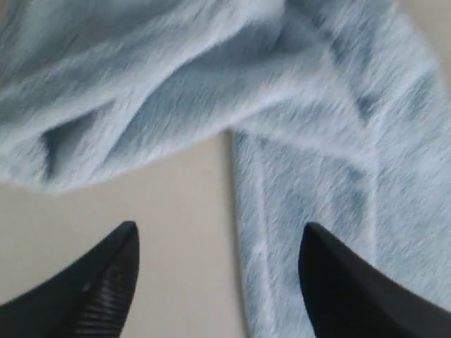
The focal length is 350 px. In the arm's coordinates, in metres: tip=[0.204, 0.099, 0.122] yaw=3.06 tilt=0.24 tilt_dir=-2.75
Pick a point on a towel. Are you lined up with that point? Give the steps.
Towel: pixel (317, 183)
Spot straight below the gripper: (181, 155)
Gap right in the image: about 0.105 m
Gap up in the image: about -0.025 m
Image right, in the arm's axes = (cos(yaw), sin(yaw)) = (cos(3.06), sin(3.06)) = (-0.997, 0.082)
Image up, in the arm's axes = (-sin(yaw), cos(yaw)) = (-0.082, -0.997)
Move = gap right * image right + gap up * image up = 0.105 * (-0.997, 0.082) + (-0.025) * (-0.082, -0.997) = (-0.103, 0.034) m
Target = tip + move = (0.204, 0.099) + (-0.103, 0.034) = (0.101, 0.133) m
Distance to move = sqrt((-0.103)^2 + 0.034^2) = 0.108 m
Lined up (within 0.02 m)? 0.108 >= 0.02, so no
